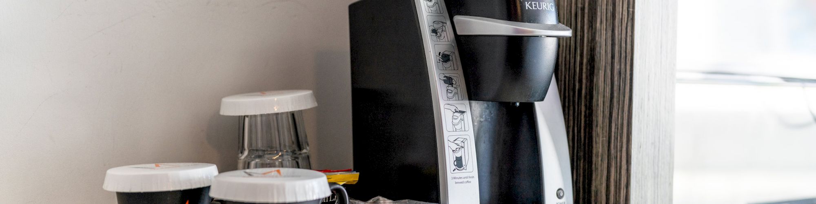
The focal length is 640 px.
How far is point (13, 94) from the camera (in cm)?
63.6
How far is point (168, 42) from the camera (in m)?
0.728
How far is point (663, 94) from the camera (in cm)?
71.4
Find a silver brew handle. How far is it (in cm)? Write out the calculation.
Location: (506, 27)
Edges: (453, 23), (571, 32)
Size in pixels = √((571 - 453)² + (32 - 23)²) = 118 px
Physical size ≈ 11.0 cm
Distance from the camera = focal length × physical size / size in pixels = 640 × 11.0 / 118 = 59.7 cm
